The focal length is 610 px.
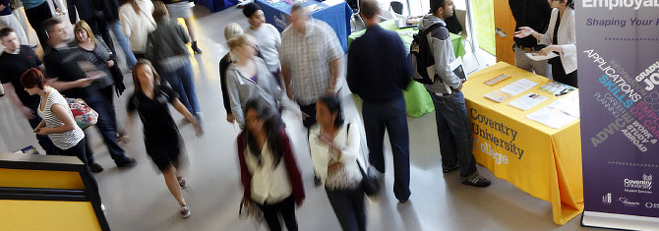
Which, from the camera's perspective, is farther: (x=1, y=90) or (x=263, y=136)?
(x=1, y=90)

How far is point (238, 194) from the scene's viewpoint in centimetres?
536

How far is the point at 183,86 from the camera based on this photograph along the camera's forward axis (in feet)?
21.1

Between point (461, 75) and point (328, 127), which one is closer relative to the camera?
point (328, 127)

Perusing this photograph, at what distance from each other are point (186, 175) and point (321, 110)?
2638 millimetres

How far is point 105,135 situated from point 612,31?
14.7 ft

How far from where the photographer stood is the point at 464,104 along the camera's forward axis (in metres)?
4.58

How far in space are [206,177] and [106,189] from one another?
0.94 m

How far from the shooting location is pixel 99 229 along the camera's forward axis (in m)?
3.76

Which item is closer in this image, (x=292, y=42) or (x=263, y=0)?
(x=292, y=42)

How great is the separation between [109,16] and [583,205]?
21.3 feet

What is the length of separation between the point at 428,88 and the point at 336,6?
12.5 feet

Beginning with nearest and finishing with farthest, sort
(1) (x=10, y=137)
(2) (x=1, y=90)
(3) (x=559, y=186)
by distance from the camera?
(3) (x=559, y=186) < (1) (x=10, y=137) < (2) (x=1, y=90)

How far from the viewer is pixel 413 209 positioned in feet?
15.4

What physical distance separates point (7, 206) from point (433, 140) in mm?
3593

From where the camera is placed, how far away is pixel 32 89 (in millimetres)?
4720

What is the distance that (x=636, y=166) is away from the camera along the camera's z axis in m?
3.93

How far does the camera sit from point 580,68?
375 centimetres

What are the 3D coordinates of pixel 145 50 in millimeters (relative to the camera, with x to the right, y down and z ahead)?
(-1936, -682, 6405)

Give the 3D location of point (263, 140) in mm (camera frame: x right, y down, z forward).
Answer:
(-381, 141, 3506)

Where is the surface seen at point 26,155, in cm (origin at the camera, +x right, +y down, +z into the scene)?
(-165, 22, 333)

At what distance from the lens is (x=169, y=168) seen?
4774mm

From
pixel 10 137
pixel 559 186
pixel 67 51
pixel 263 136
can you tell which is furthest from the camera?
pixel 10 137
